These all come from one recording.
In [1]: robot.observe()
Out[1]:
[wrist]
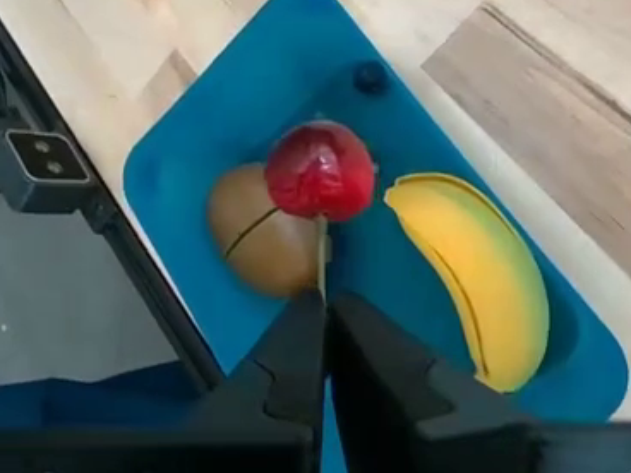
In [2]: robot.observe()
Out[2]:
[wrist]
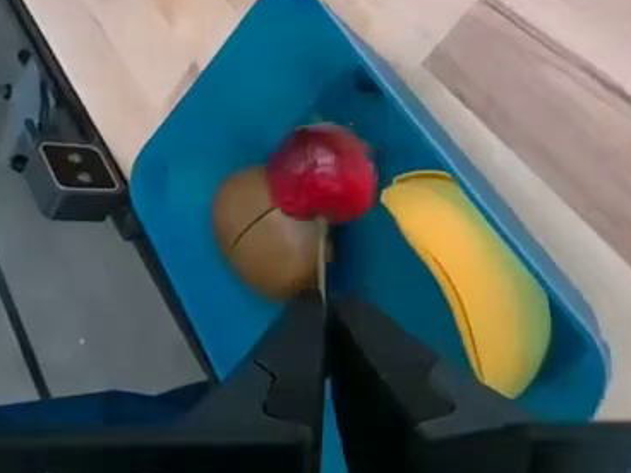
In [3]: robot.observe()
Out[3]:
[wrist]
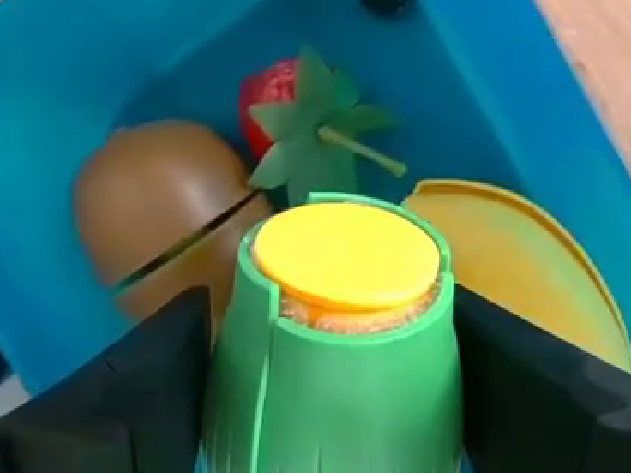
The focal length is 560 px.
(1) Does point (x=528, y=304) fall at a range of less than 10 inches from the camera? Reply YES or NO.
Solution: YES
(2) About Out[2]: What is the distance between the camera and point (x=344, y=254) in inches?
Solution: It's 10.6 inches away.
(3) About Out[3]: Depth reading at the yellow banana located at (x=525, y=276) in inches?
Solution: Maybe 5.1 inches.
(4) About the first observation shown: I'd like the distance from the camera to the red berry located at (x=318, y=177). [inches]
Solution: Roughly 4.6 inches.
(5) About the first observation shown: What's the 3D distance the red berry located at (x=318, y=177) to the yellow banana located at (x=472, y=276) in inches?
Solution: Around 4.8 inches, point to point.
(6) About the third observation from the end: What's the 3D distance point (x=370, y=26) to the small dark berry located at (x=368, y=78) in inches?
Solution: Estimated: 1.1 inches.
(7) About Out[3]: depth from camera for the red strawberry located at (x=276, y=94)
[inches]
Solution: Roughly 5.2 inches.
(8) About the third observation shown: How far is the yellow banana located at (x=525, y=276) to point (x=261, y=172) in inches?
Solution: That's roughly 2.6 inches.
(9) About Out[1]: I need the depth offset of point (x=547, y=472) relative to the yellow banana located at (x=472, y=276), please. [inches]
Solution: That's about -7.2 inches.
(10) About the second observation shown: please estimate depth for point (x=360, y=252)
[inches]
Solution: The depth is 10.4 inches.
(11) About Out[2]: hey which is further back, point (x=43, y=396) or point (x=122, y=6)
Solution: Point (x=43, y=396) is farther.
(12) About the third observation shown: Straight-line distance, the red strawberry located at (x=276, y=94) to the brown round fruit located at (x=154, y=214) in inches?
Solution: About 1.6 inches.
